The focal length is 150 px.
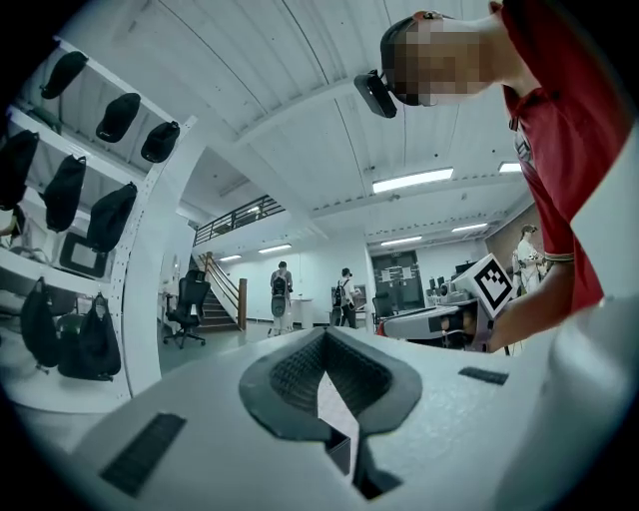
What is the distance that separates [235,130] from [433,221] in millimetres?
4972

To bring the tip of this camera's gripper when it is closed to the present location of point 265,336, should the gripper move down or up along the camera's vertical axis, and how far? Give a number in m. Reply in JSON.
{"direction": "down", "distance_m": 1.668}

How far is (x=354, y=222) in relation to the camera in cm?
385.9

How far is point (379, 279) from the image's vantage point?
534.8 cm

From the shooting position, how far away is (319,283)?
4042 millimetres

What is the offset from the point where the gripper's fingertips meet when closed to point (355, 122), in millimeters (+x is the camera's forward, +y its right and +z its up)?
(1332, 423, 1641)

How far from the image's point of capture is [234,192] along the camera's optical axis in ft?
15.69

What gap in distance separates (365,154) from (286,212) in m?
2.21

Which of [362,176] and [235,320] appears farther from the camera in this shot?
[235,320]

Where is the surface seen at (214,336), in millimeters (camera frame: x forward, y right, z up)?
(2387, -2072, -1622)

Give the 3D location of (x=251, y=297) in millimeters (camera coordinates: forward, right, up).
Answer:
(4615, -2263, -1438)

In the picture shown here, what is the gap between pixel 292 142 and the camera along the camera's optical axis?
5.566 feet

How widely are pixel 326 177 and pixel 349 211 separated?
0.95 metres

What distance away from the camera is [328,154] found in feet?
6.28

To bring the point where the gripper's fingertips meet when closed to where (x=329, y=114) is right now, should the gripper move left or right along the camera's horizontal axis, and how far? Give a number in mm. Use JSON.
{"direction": "right", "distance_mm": 106}

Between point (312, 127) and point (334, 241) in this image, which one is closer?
point (312, 127)

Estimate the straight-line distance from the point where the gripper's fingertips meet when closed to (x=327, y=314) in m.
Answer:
3.96

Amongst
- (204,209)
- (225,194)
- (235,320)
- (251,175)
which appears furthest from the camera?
(204,209)

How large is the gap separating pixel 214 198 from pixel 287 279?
5.03 meters

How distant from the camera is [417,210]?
3257mm

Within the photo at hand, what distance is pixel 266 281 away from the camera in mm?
4568

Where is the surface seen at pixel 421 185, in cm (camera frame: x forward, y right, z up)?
(240.4, 193.6, 131.9)

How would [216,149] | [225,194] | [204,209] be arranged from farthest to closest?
[204,209] → [225,194] → [216,149]

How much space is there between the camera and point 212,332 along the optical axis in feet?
8.62

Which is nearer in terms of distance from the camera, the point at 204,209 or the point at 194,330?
the point at 194,330

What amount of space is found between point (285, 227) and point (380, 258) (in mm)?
3733

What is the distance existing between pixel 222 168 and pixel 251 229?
7.753ft
